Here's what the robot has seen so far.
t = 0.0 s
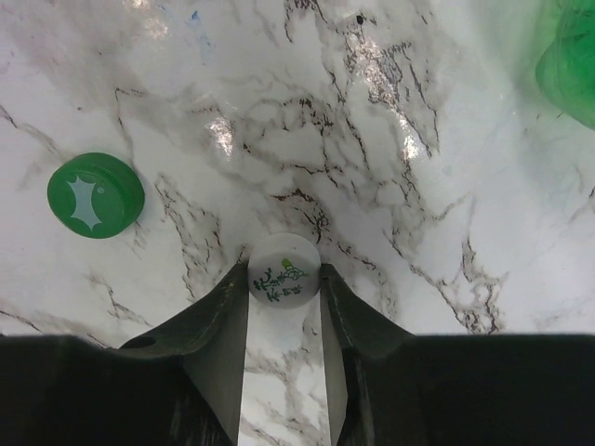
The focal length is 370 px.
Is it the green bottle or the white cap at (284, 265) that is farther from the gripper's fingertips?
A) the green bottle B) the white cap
A)
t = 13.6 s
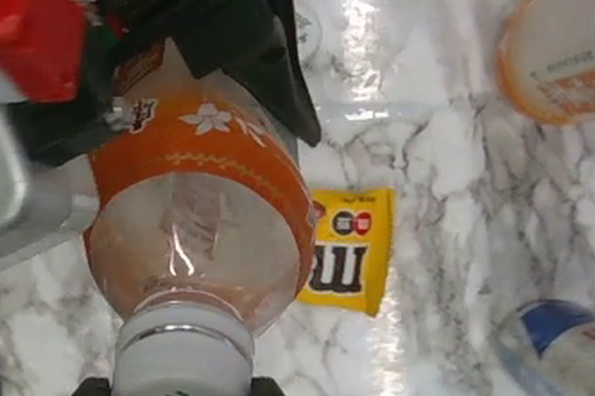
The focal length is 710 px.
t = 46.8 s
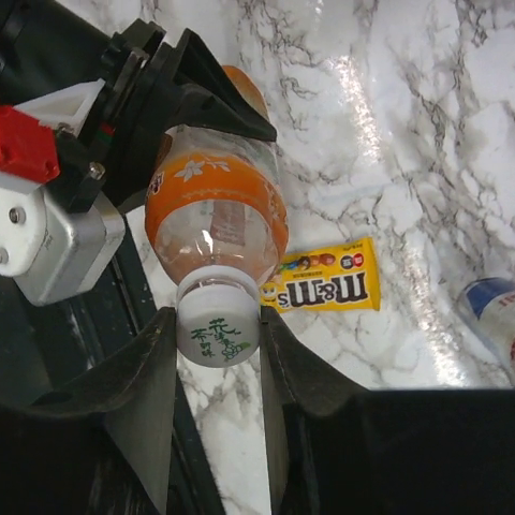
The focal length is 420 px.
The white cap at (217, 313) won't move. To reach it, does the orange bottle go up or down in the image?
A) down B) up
A)
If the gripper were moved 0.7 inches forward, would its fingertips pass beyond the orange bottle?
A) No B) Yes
A)
